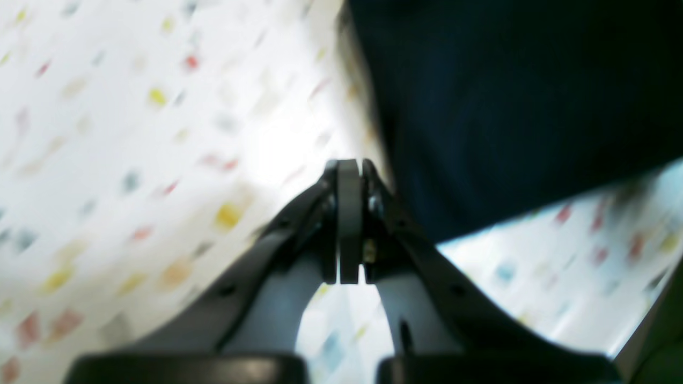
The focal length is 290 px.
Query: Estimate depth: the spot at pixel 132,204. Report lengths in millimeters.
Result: 140 millimeters
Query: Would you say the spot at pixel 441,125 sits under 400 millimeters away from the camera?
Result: yes
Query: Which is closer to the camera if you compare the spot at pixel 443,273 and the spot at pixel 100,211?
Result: the spot at pixel 443,273
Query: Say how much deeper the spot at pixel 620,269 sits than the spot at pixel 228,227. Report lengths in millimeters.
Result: 37 millimeters
